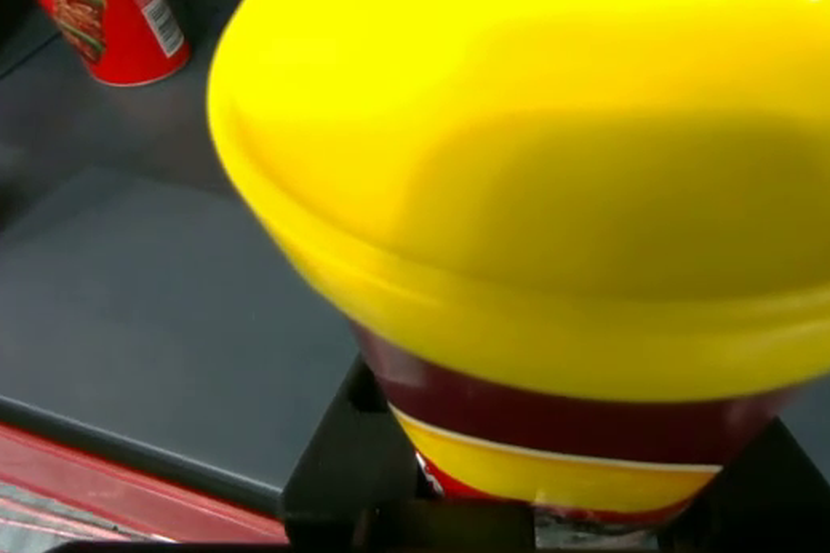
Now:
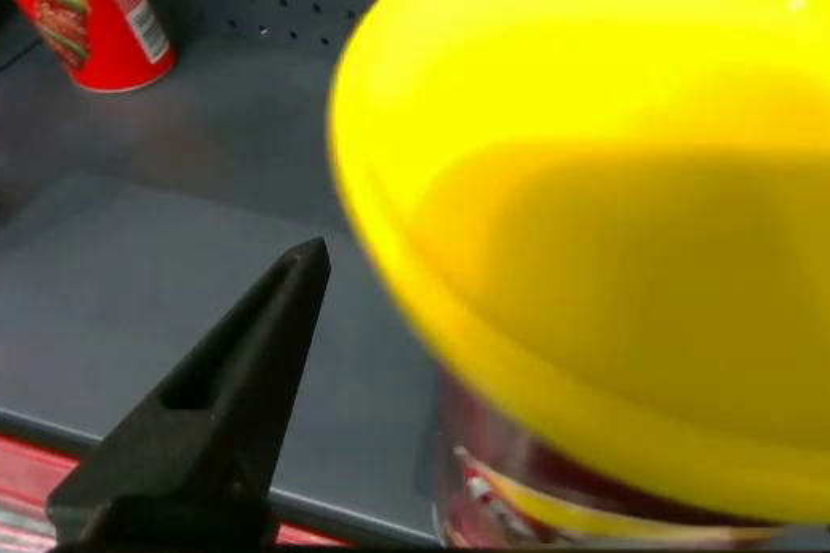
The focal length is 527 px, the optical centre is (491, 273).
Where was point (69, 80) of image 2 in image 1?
[87, 74]
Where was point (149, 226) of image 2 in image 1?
[160, 220]
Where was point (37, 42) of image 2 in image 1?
[56, 36]
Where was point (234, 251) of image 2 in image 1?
[243, 247]
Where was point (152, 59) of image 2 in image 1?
[168, 53]
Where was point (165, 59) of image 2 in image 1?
[180, 53]
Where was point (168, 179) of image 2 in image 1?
[180, 174]
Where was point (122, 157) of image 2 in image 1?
[135, 151]
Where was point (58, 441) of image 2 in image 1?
[65, 434]
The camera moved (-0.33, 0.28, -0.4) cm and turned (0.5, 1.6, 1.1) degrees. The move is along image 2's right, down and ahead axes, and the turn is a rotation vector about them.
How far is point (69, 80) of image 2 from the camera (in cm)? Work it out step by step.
In image 1: (87, 74)
Lens distortion: small
Corrected for the turn = (87, 74) rotated by (-0.5, -1.6, -1.1) degrees = (61, 83)
Parallax in x = 61 - 69 = -8 px, too small to triangulate
Depth by eye: about 35.9 cm
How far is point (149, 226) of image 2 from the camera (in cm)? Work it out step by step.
In image 1: (160, 220)
Lens distortion: small
Corrected for the turn = (160, 220) rotated by (-0.5, -1.6, -1.1) degrees = (138, 230)
Parallax in x = 138 - 149 = -11 px
Pixels from centre = 138 - 491 = -353 px
Depth = (focal length * move right - pixels from centre * move ahead) / parallax = (527 * (-0.33) - (-353) * (-0.4)) / (-11) = (-173.91 - 141.2) / (-11) = -315.11 / (-11) = 28.6 cm
